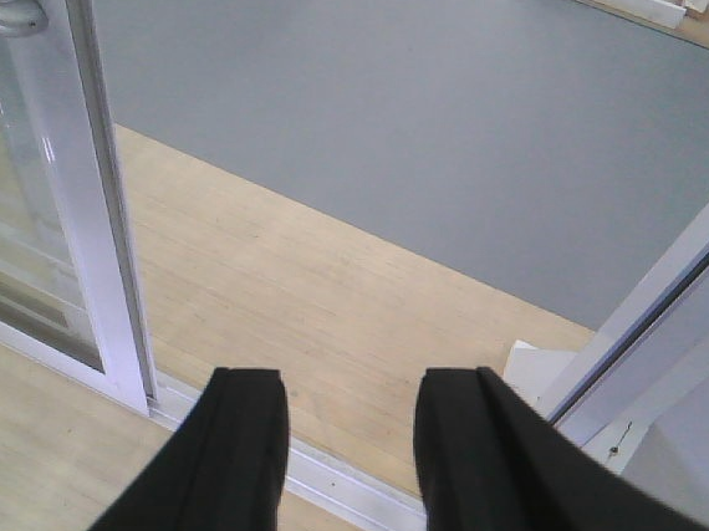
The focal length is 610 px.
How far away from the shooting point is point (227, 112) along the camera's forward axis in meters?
1.603

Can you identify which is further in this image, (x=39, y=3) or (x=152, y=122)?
(x=152, y=122)

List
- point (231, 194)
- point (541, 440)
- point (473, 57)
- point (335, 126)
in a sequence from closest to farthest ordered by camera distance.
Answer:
point (541, 440), point (231, 194), point (335, 126), point (473, 57)

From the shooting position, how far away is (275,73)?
1.740 m

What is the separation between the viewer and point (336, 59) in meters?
1.830

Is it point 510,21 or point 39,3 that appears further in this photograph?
point 510,21

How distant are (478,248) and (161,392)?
76.3 cm

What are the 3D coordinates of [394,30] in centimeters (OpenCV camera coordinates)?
(13.1, -75.8, 198.0)

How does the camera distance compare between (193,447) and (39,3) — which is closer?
(193,447)

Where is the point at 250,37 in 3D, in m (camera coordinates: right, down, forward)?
(-0.308, -0.678, 1.831)

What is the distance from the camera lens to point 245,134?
5.114 feet

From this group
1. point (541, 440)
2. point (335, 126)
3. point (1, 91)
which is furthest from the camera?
point (335, 126)

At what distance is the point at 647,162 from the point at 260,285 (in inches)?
46.09

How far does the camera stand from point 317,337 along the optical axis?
1.205 metres

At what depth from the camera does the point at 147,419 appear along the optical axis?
1.057 meters

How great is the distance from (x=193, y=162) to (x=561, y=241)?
2.950 ft

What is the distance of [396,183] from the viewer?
1.535 meters

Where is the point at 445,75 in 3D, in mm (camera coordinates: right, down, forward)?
(278, -579, 1869)

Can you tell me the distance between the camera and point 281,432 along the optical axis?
0.111 m

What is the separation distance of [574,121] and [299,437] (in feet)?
4.159

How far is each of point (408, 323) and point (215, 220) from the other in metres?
0.475

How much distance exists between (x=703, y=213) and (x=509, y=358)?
78.7 centimetres

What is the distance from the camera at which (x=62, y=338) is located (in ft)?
3.390
